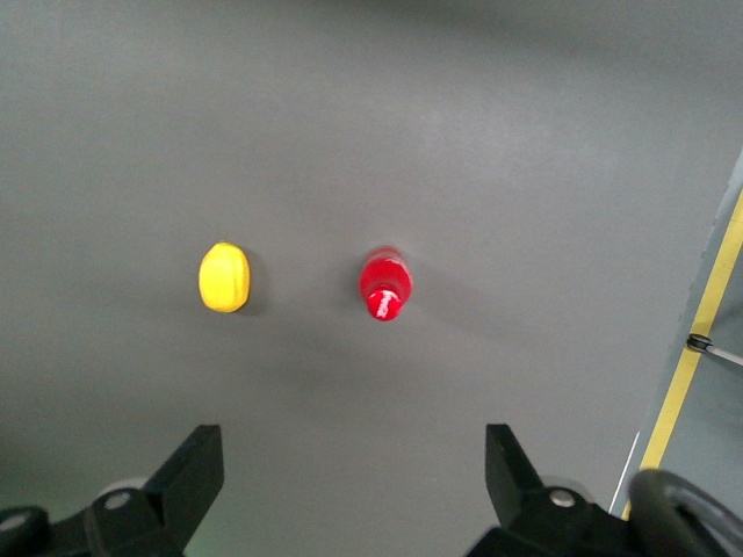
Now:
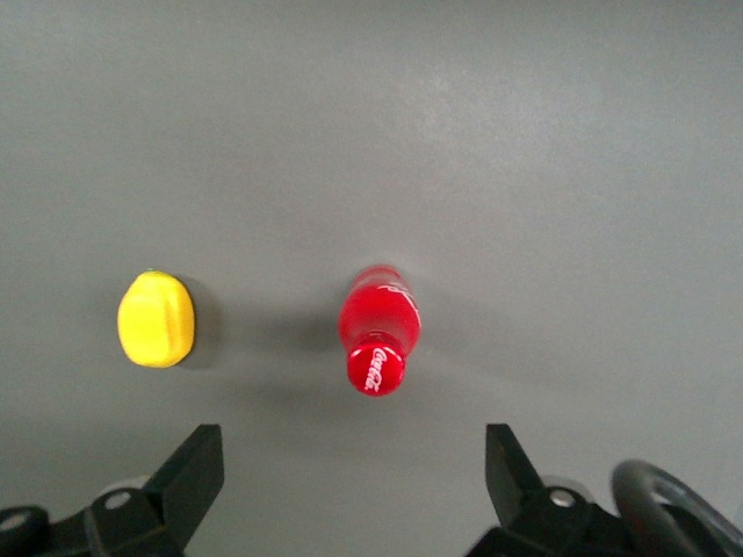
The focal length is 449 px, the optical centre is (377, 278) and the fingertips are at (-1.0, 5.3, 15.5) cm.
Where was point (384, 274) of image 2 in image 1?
[390, 252]
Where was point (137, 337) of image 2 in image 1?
[212, 288]
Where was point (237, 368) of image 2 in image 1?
[279, 316]
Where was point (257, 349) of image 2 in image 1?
[294, 303]
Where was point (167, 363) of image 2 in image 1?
[231, 309]
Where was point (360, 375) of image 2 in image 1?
[373, 308]
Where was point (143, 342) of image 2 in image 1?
[216, 293]
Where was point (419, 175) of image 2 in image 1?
[418, 183]
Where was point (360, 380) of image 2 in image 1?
[373, 310]
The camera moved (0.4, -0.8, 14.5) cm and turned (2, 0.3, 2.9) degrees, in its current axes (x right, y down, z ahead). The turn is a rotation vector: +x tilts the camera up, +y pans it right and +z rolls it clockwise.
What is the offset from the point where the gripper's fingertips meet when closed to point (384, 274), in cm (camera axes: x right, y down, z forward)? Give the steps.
Same point in image 1: (390, 252)
Lens distortion: small
Without the rotation = (390, 252) rotated by (-2, -0.3, -2.9) degrees = (387, 267)
Shift in y = 267 − 274 = -7 px, too small to triangulate
Estimated depth ≈ 33.3 cm
Right of the camera = (x − centre x) × depth / focal length = (384 − 377) × 33.3 / 449 = 0.5 cm
Down from the camera = (y − centre y) × depth / focal length = (274 − 278) × 33.3 / 449 = -0.3 cm
From the fingertips = (right, down, depth) − fingertips = (0.5, -0.3, 33.3) − (-1.0, 5.3, 15.5) = (1.5, -5.6, 17.8) cm
Would closing now pinch that exact spot? no
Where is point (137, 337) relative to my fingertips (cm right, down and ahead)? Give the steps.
Same point in image 1: (212, 288)
Lens distortion: small
Without the rotation = (212, 288) rotated by (-2, -0.3, -2.9) degrees = (210, 312)
Shift in x = 210 − 137 = 73 px
Pixels from centre = 210 − 377 = -167 px
Depth = (focal length × move right − pixels from centre × move ahead) / shift = (449 × 0.4 − (-167) × 14.5) / 73 = (179.6 − (-2421.5)) / 73 = 2601.1 / 73 = 35.6 cm
Right of the camera ≈ -19.2 cm
Down from the camera ≈ 4.7 cm
From the fingertips = (right, down, depth) − fingertips = (-19.2, 4.7, 35.6) − (-1.0, 5.3, 15.5) = (-18.2, -0.6, 20.1) cm
Would closing now pinch that exact spot? no
